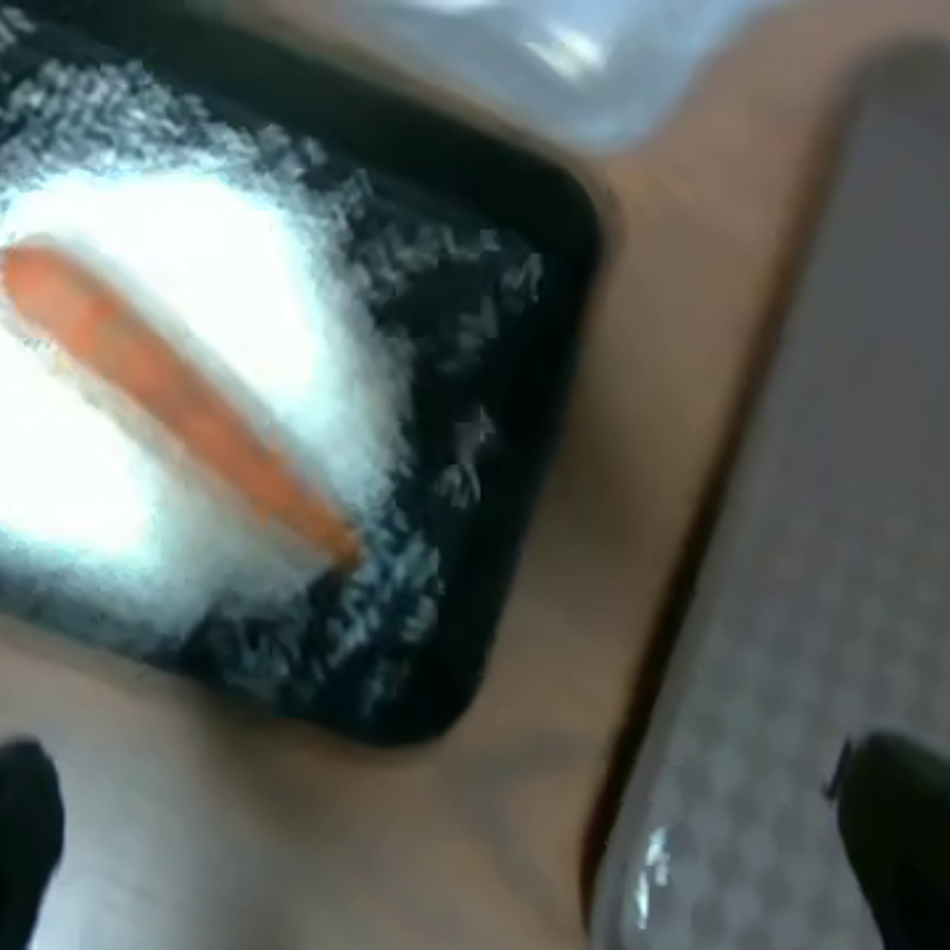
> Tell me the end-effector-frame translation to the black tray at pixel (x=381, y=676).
1.8 cm left, 9.0 cm down, 12.8 cm forward
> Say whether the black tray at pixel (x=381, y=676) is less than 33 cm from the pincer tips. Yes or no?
yes
